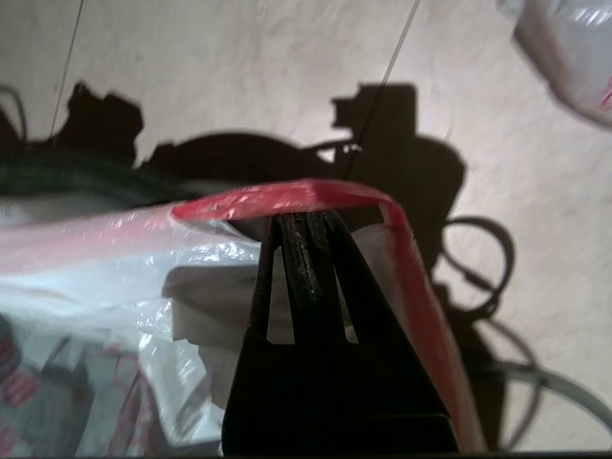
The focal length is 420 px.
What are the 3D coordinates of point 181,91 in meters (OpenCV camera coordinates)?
(-0.121, -0.134, 0.402)

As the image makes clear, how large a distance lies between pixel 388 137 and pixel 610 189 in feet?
0.58

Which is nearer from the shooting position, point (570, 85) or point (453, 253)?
point (570, 85)

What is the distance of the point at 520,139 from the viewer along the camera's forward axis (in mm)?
359

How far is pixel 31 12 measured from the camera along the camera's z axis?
41.5 cm

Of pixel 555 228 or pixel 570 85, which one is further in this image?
pixel 555 228

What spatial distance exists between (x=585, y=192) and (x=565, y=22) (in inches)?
5.76

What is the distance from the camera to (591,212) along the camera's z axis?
35.9 cm

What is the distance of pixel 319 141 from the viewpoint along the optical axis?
38.8 cm

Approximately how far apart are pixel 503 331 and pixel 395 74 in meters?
0.24

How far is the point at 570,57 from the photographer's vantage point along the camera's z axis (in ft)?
0.93

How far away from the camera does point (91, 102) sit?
1.370ft

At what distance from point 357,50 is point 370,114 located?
0.06 m

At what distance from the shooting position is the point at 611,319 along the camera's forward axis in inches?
14.60

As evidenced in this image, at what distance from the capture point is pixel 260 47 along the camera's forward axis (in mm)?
384

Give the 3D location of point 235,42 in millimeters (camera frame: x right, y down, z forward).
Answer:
(-66, -173, 388)

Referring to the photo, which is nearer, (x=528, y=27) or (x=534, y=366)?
(x=528, y=27)

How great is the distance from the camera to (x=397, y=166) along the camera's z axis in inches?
14.98

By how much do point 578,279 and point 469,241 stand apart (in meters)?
0.09

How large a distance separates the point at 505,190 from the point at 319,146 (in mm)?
162

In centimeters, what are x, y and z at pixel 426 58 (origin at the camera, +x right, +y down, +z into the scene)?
(10.0, -14.2, 36.2)
